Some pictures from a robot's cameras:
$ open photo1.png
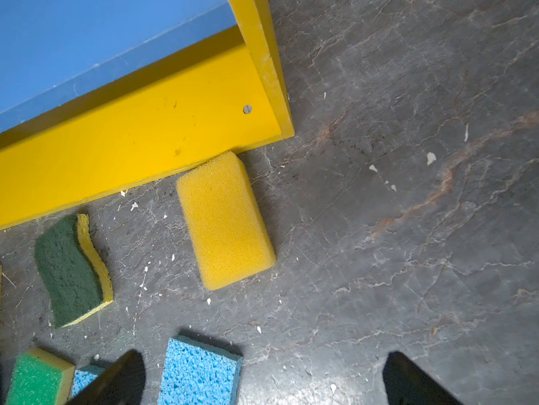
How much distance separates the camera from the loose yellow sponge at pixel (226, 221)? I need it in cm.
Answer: 23.5
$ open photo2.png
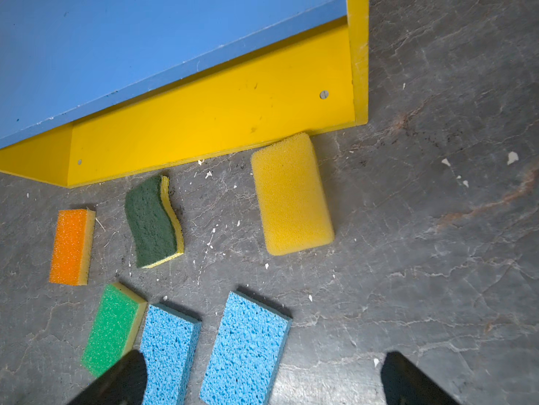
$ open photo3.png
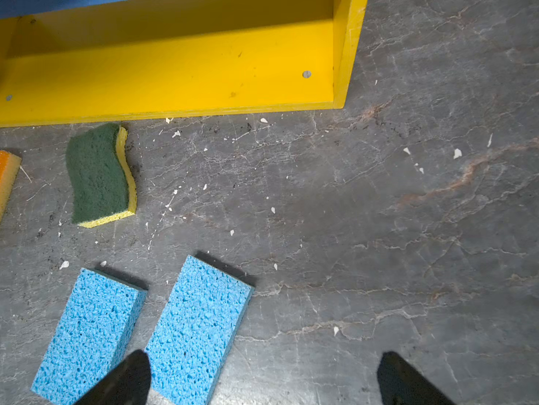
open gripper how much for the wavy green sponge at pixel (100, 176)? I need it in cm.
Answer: 7.3
